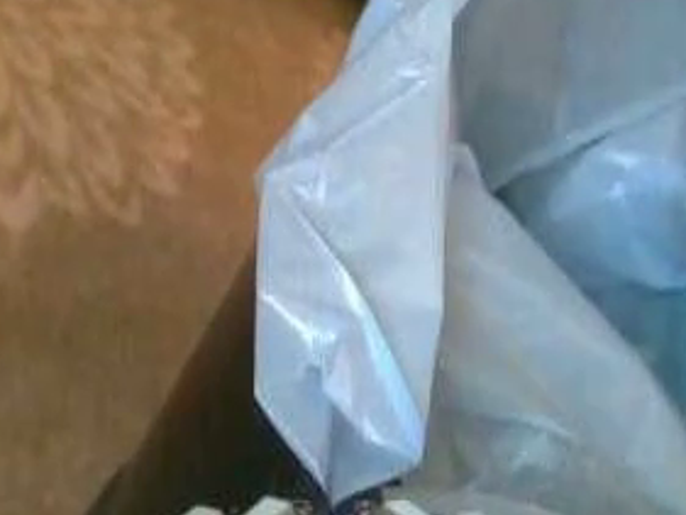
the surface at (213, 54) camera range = 802 mm.
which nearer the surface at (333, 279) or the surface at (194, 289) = The surface at (333, 279).
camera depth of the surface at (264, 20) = 915 mm.
